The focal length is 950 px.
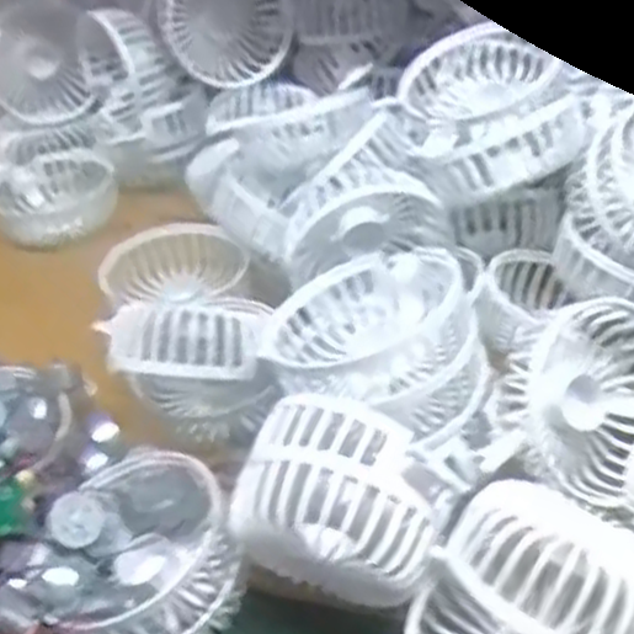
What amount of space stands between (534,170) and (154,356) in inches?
8.56

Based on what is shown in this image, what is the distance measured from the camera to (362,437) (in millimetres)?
375

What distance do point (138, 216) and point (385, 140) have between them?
26.0cm

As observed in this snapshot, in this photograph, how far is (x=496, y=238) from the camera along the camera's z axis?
538 mm

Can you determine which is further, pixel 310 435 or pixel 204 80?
pixel 204 80

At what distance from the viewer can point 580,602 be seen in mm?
387

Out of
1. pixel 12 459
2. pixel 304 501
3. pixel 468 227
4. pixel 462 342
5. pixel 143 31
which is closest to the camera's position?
pixel 304 501

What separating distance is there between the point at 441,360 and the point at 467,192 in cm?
13.8

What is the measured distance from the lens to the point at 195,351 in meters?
0.456

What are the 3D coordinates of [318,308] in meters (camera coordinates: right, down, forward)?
(0.001, -0.004, 0.449)

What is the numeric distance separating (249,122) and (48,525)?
0.353m

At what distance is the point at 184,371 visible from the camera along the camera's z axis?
457mm

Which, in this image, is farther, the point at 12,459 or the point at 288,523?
the point at 12,459

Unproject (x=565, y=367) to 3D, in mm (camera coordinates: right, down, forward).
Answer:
(113, 23, 429)

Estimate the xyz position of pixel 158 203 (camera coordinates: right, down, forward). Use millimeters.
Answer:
(-123, -88, 739)

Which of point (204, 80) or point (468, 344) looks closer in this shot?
point (468, 344)

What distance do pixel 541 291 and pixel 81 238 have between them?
0.334m

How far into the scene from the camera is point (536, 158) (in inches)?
19.42

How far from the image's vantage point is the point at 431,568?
1.250ft

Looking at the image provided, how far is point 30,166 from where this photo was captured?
722 millimetres

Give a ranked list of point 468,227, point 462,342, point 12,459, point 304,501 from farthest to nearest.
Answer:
point 468,227
point 12,459
point 462,342
point 304,501

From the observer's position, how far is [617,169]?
485mm

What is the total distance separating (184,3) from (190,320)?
0.979 feet
